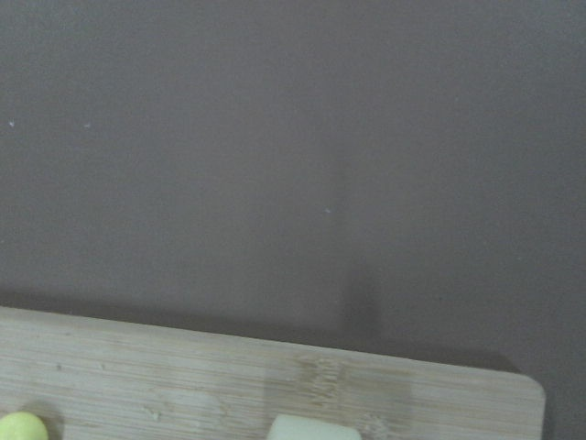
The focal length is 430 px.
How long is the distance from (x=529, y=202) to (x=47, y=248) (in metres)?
0.216

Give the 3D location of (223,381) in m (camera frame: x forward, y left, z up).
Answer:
(0.171, 0.028, -0.064)

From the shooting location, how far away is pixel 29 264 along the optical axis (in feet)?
0.638

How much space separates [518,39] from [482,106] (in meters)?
0.034

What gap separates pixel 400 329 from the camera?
7.24 inches

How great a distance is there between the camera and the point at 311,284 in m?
0.187

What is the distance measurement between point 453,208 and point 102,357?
6.31 inches

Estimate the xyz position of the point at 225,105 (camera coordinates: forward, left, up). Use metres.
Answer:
(0.193, 0.031, 0.053)

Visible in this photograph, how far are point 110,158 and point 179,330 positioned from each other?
0.277 ft

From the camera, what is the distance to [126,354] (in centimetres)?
17.4

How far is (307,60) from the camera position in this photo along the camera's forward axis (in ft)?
0.628

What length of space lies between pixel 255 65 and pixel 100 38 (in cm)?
7.4

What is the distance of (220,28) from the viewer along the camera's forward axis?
0.638 ft

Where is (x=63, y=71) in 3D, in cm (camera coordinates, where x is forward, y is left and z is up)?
(19.8, 10.7, 7.0)

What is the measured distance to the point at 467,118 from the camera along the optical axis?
186 mm

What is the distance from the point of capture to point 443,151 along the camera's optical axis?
186mm

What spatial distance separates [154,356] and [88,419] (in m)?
0.037

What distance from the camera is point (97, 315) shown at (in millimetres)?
191
